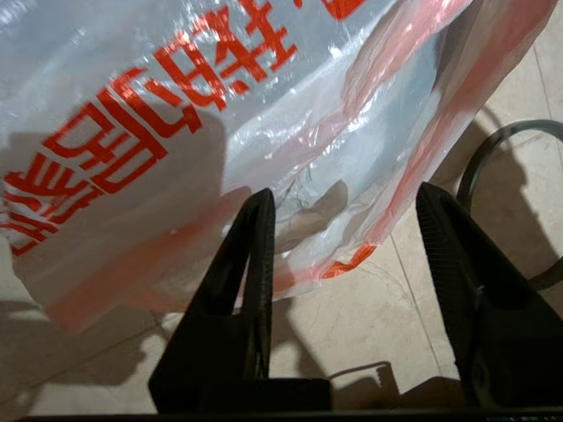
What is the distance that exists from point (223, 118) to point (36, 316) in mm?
395

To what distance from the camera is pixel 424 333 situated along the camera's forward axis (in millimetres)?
529

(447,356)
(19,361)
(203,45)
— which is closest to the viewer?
(203,45)

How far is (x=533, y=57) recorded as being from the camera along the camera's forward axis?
20.25 inches

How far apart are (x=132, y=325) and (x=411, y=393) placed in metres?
0.393

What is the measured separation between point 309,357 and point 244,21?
1.462 ft

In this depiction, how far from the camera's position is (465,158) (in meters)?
0.508

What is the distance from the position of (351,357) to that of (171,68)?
0.466 metres

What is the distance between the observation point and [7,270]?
1.368 ft

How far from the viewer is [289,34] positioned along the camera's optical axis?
144 mm

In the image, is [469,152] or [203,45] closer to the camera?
[203,45]

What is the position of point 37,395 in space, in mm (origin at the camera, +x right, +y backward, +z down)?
(-267, -436, 203)

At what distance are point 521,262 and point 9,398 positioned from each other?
68.0cm

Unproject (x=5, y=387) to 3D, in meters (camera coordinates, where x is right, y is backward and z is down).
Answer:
(-0.295, -0.429, 0.190)

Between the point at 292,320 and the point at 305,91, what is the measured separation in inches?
14.99

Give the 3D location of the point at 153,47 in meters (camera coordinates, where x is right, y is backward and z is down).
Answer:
(-0.044, -0.135, -0.056)

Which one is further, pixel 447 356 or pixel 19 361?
pixel 447 356

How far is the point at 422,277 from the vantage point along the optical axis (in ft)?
1.698

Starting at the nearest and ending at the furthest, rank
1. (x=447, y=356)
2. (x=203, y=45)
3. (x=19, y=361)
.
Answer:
(x=203, y=45) → (x=19, y=361) → (x=447, y=356)

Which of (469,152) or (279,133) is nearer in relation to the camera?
(279,133)

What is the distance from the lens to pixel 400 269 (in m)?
0.508

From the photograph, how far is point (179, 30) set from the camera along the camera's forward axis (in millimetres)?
135

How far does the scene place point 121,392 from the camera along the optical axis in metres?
0.453
